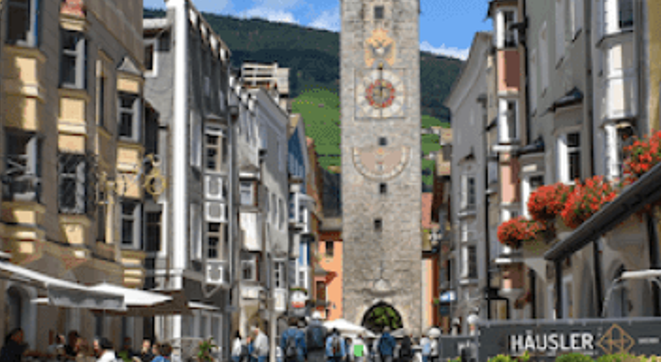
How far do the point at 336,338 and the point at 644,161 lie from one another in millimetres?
20715

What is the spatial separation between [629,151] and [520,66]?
78.0 feet

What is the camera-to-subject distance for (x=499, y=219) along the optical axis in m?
47.6

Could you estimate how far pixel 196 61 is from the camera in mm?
52788

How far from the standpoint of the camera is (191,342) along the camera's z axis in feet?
127

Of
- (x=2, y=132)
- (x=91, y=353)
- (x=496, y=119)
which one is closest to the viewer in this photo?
(x=91, y=353)

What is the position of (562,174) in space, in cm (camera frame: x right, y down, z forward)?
(530, -16, 3117)

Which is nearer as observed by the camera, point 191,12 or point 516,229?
point 516,229

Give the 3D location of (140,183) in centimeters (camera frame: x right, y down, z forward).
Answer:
(-580, 9, 4111)

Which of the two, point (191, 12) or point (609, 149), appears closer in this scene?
point (609, 149)

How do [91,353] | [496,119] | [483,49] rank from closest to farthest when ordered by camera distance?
1. [91,353]
2. [496,119]
3. [483,49]

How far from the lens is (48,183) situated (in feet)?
100

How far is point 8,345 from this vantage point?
2291cm

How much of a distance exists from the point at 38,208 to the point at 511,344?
14.4 metres

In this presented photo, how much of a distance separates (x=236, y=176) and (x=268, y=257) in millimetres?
12757

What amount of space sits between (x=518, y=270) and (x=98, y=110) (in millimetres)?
15834

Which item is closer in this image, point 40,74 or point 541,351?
point 541,351

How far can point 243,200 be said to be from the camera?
6334 centimetres

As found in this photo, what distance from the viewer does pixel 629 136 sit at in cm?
2545

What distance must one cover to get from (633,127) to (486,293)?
85.9 feet

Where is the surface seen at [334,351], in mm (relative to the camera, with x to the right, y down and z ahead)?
(105, 5000, 39973)

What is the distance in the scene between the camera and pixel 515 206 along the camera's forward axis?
42782 mm

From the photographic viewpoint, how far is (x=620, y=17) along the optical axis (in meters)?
26.0
